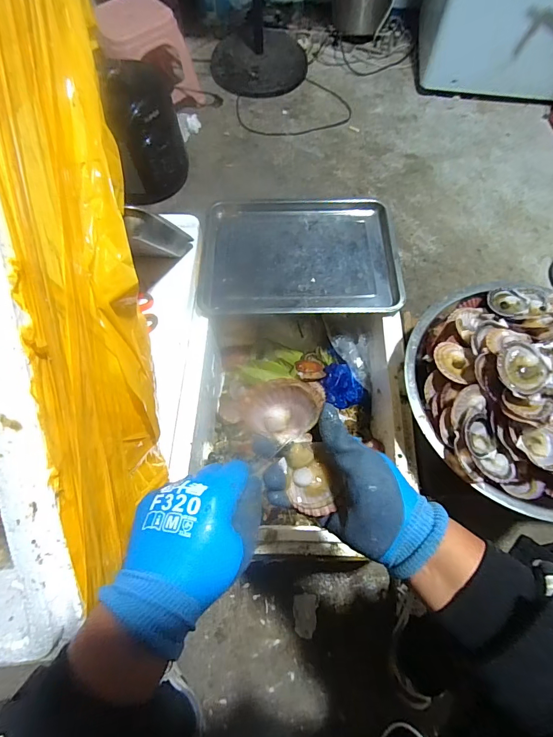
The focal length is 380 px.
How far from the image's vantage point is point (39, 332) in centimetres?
28.4

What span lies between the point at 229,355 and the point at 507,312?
56.3 cm

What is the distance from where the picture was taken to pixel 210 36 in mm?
1587

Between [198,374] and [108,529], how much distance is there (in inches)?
13.93

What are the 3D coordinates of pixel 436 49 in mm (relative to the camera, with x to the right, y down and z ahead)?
(562, -1124, 1340)

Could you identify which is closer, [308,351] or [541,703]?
[541,703]

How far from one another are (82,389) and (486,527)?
86.4cm

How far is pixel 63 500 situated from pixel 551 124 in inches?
74.17

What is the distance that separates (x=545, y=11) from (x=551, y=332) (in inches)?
50.12

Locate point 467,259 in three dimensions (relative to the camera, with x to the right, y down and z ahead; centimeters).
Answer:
(56.4, -32.1, 112.4)

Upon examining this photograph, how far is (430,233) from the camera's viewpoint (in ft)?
3.84

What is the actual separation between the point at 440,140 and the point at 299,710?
1.68 metres

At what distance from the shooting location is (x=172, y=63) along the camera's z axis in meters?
1.46

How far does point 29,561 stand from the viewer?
0.947 feet

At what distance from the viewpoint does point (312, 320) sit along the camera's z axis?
0.84 m

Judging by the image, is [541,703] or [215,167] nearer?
[541,703]

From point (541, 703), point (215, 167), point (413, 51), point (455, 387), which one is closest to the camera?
point (541, 703)

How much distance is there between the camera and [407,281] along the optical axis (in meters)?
1.09

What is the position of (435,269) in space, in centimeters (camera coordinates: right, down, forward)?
(46.6, -29.0, 111.6)

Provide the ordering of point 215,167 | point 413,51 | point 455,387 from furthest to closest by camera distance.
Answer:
point 413,51 → point 215,167 → point 455,387

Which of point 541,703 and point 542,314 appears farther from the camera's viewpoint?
point 542,314

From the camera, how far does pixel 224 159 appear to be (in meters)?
1.31

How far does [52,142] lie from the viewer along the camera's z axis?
325mm
